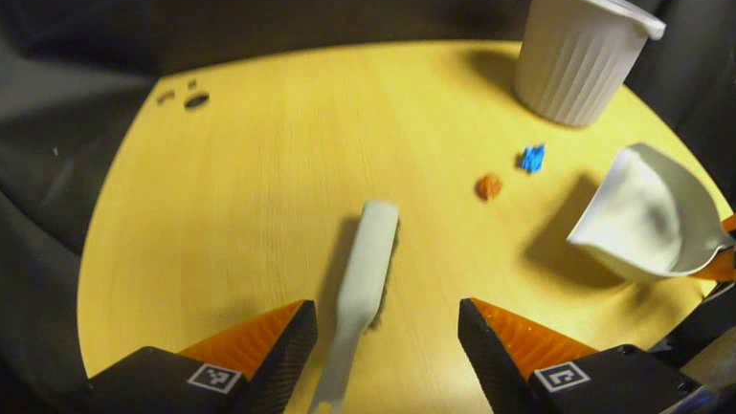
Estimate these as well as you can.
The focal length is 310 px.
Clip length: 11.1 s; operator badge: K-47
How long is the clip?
11.1 s

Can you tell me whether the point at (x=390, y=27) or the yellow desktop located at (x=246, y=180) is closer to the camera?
The yellow desktop located at (x=246, y=180).

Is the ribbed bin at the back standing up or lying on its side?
Standing upright

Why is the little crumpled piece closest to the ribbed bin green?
It isn't green; the little crumpled piece closest to the bin is blue.

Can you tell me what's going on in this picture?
A gripper's two fingers are over a yellow tabletop that holds a pale long-handled tool, a couple of small crumpled scraps, a bin and a pale scoop.

